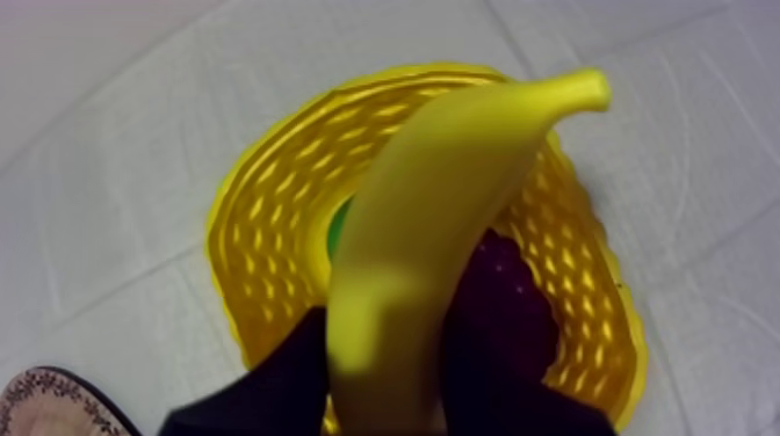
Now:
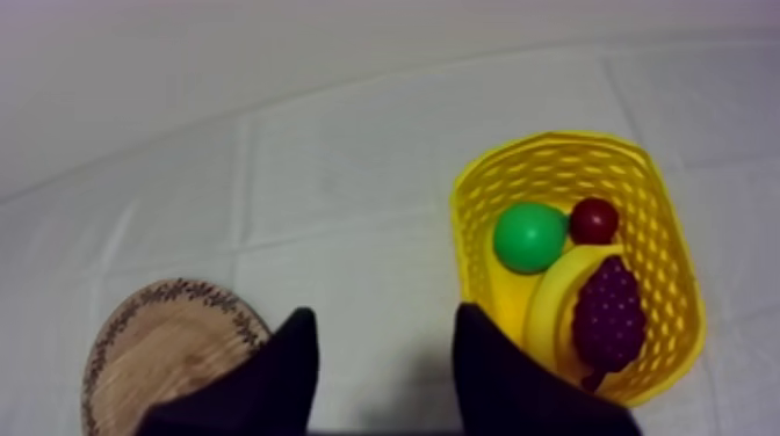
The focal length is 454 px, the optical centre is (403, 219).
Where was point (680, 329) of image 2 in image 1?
[608, 339]
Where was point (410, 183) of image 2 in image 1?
[205, 186]
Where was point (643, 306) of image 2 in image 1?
[550, 291]
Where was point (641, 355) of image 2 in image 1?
[560, 356]
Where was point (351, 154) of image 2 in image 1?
[135, 166]
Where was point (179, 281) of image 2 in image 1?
[27, 374]
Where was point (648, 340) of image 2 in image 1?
[566, 337]
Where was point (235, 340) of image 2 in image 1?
[94, 430]
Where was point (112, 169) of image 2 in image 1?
out of view
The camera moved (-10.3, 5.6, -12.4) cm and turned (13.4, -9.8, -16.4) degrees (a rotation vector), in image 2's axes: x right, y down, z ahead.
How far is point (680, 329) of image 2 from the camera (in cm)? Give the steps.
In image 1: (608, 339)
Lens distortion: too large to triangulate
Depth ≈ 29.3 cm
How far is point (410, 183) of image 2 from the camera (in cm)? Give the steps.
In image 1: (205, 186)
Lens distortion: too large to triangulate
Depth ≈ 47.7 cm
